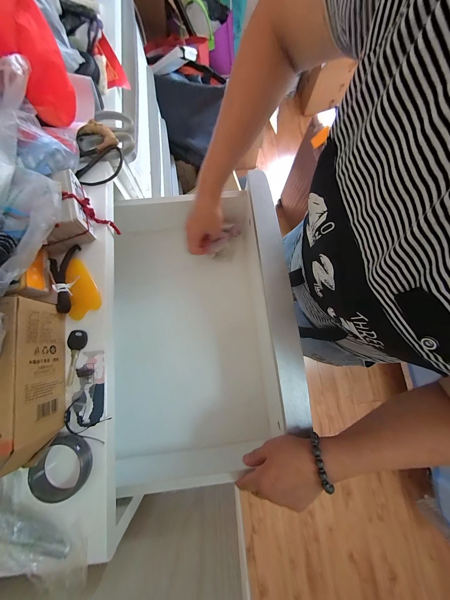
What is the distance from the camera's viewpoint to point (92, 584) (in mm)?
269

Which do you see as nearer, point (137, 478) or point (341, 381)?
point (137, 478)

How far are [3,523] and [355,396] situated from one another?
149.2 centimetres

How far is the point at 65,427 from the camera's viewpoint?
11.25 inches

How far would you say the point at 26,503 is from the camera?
269 mm

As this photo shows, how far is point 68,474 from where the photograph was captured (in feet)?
0.904

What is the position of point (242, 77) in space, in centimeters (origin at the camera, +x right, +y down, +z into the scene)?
(2.3, -29.8, 28.8)

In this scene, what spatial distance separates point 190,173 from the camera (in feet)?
3.844

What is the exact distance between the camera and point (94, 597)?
0.256 m

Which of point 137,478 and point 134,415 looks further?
point 134,415

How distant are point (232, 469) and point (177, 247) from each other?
483mm

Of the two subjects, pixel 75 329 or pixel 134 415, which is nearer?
pixel 75 329

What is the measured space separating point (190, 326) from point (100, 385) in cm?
30.5

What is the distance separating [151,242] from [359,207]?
445mm

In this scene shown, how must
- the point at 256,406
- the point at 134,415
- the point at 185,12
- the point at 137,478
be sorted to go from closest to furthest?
the point at 137,478 → the point at 134,415 → the point at 256,406 → the point at 185,12

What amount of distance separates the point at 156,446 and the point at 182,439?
0.050 meters

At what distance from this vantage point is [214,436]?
0.446 metres

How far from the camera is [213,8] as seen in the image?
1157mm

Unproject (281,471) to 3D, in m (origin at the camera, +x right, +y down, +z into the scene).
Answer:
(0.074, 0.224, 0.281)

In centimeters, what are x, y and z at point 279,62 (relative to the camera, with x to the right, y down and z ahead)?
(7.1, -30.8, 27.9)

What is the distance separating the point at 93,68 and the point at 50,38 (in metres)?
0.177

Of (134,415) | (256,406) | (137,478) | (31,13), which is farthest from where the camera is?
(256,406)

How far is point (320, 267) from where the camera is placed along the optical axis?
32.1 centimetres
